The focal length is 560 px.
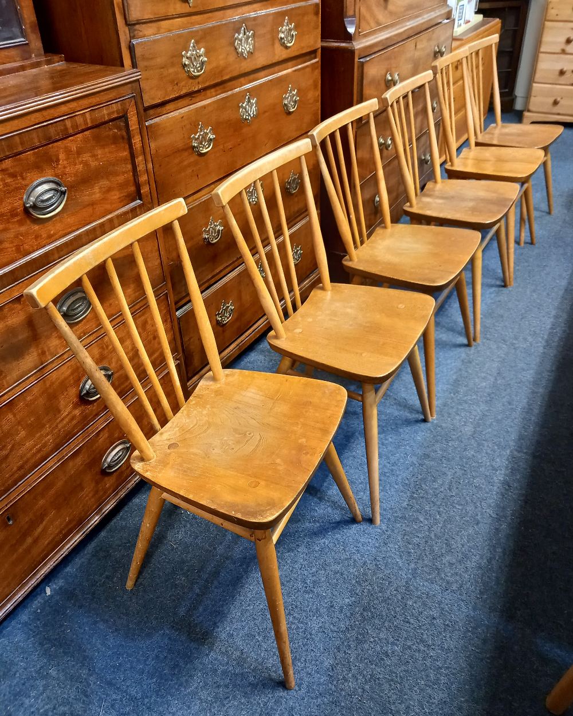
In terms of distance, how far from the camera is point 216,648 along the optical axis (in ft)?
4.18

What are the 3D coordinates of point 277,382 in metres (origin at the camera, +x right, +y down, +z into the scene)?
(-0.02, 0.06, 1.33)

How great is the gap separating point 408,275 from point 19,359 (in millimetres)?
1093

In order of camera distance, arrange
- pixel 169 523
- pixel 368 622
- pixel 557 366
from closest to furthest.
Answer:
pixel 368 622 → pixel 169 523 → pixel 557 366

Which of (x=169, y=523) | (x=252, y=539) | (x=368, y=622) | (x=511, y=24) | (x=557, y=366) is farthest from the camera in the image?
(x=511, y=24)

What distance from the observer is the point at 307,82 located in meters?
1.89

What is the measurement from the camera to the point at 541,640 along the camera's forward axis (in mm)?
1271

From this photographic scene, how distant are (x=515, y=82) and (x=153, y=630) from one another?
191 inches

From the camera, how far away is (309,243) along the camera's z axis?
2.27 metres

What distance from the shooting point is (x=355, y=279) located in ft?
6.16

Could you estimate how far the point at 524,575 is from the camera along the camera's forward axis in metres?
1.40

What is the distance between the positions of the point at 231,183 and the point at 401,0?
144 centimetres

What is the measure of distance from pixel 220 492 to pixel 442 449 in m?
0.94

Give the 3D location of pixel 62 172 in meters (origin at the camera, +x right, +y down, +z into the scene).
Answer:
(-0.44, -0.37, 1.11)

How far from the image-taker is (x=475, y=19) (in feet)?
12.1

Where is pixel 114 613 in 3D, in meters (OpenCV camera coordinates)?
(-0.42, 0.62, 1.35)

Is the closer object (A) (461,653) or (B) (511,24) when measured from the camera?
(A) (461,653)

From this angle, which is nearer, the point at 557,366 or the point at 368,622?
the point at 368,622

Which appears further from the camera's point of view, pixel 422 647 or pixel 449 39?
pixel 449 39

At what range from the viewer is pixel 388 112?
1856mm

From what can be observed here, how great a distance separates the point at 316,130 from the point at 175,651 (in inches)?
53.6

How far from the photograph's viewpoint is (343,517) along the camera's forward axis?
1.56 m

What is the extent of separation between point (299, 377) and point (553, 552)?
0.82 m
